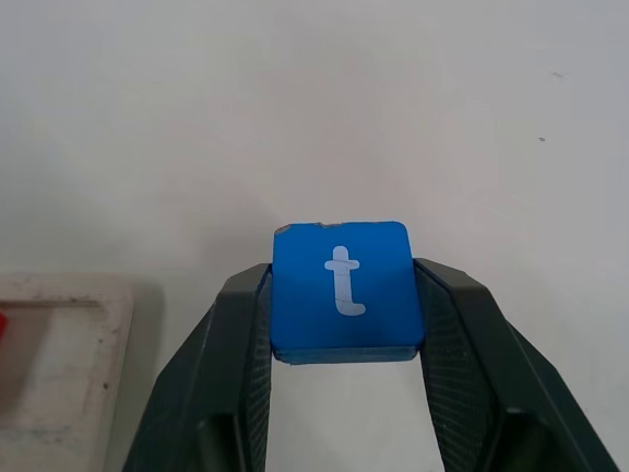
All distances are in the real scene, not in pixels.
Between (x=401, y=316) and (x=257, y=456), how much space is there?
4.0 cm

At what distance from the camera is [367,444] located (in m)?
0.107

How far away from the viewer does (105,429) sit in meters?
0.120

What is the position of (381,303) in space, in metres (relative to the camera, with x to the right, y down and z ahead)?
(0.015, 0.015, 0.093)

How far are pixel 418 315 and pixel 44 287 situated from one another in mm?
119

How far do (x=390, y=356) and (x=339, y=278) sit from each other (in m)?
0.020

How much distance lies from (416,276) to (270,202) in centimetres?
7.9

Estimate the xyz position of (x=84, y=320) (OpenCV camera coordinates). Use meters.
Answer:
(-0.073, 0.027, 0.137)

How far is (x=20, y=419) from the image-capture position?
12.2 cm

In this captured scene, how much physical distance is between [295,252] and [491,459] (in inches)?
2.30

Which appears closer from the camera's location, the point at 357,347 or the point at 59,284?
the point at 357,347

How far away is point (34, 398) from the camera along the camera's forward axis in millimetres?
125

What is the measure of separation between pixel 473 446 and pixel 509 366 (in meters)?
0.014

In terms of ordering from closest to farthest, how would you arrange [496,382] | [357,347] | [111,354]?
[496,382], [357,347], [111,354]

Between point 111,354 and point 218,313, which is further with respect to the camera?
point 111,354

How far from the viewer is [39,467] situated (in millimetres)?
115

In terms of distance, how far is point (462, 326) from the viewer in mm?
68

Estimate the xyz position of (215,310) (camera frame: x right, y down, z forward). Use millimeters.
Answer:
(-17, 13, 73)

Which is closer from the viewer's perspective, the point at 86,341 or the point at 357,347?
the point at 357,347

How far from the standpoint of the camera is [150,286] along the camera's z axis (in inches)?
5.60

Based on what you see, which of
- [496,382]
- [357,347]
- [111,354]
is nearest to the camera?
[496,382]

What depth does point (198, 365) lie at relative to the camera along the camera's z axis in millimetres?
64

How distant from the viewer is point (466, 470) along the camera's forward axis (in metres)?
0.066
